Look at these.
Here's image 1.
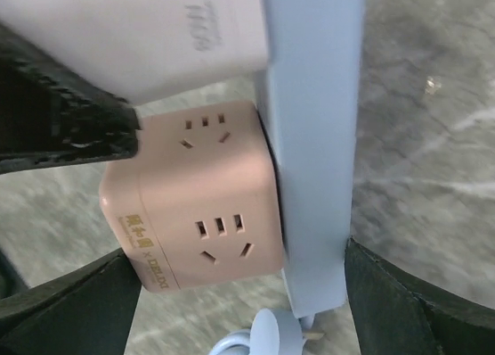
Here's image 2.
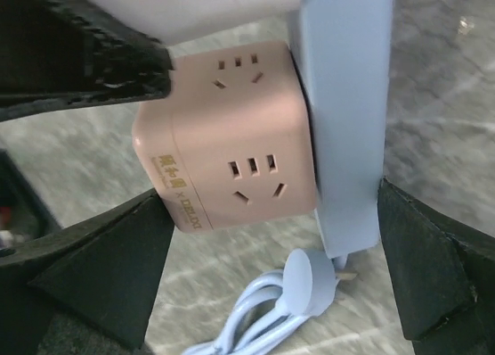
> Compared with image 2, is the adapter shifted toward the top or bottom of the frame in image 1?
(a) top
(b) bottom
b
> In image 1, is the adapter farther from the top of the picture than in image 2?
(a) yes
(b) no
a
